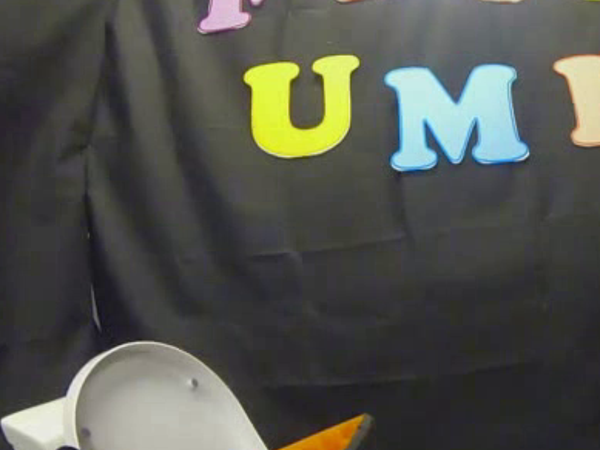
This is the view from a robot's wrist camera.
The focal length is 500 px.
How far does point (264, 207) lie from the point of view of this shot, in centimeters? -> Point (264, 207) sits about 127.7 centimeters away.
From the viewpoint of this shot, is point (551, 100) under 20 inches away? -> no
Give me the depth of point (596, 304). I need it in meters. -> 1.039 meters, roughly.
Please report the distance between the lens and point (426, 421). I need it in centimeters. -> The camera is 114.6 centimeters from point (426, 421).
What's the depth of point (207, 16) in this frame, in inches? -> Close to 55.3 inches.
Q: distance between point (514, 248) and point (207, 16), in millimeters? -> Approximately 1161 millimeters.
